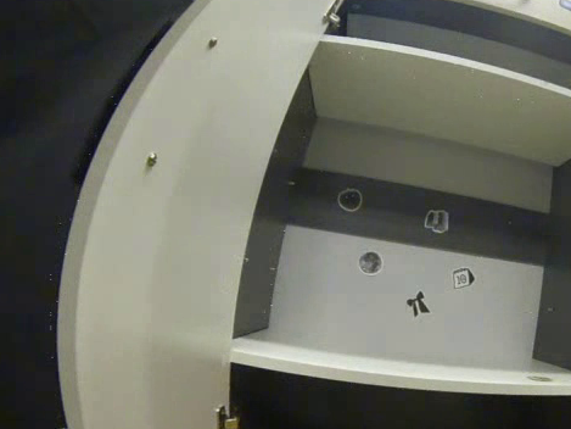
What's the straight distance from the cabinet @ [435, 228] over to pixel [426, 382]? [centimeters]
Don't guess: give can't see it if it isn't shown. ~34.1 cm.
